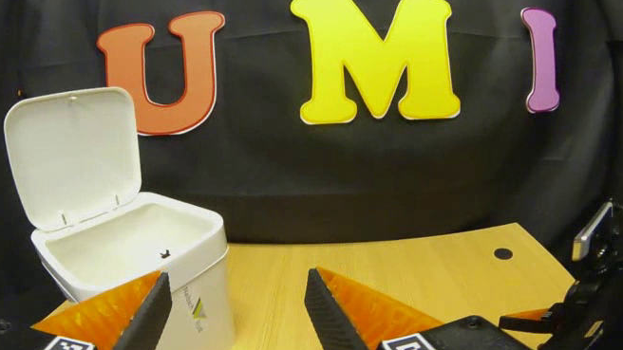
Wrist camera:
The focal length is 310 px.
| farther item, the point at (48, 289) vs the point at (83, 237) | point at (48, 289) |
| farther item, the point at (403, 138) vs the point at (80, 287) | point at (403, 138) |
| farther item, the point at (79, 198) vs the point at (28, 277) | point at (28, 277) |
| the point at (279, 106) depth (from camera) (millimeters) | 565 |
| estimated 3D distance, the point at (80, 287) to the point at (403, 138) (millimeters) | 586 |
